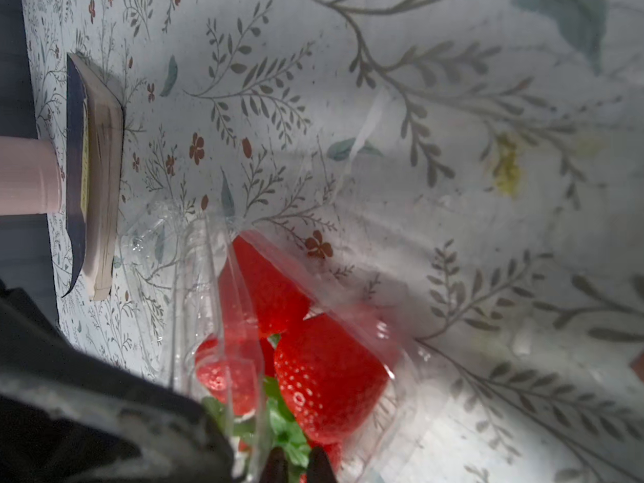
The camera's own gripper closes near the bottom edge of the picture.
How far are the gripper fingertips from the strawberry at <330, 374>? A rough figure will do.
My estimate: 1 inch.

